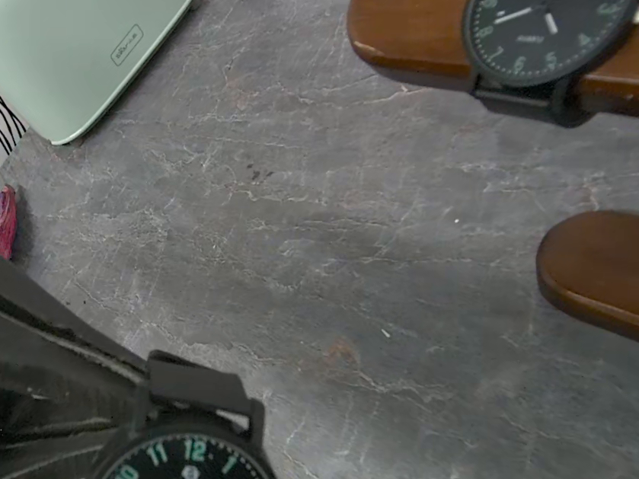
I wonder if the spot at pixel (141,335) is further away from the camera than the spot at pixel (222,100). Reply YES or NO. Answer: NO
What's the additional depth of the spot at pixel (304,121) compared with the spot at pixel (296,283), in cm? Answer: About 6.9 centimetres
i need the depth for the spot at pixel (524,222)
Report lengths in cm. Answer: About 31.6 centimetres
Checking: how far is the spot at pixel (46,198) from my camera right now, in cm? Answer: About 47.6 centimetres
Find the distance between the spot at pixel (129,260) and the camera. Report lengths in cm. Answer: About 39.4 centimetres
